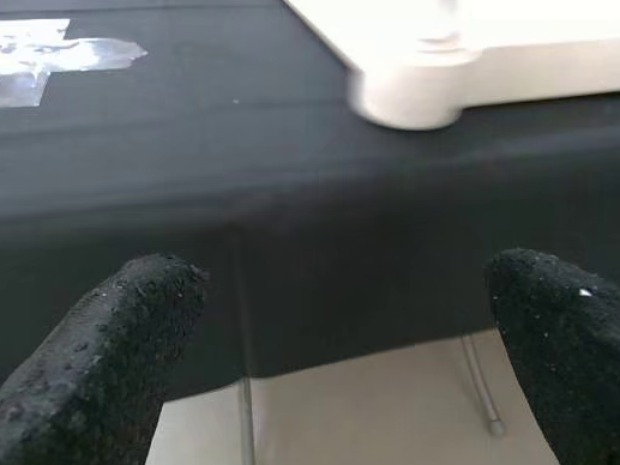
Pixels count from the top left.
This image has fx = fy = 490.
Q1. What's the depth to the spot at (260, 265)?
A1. 20.4 cm

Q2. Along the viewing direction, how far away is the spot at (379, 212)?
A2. 20.6 cm

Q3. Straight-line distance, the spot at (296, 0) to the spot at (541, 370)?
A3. 34.5 cm

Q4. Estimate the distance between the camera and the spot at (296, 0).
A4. 36.0 cm

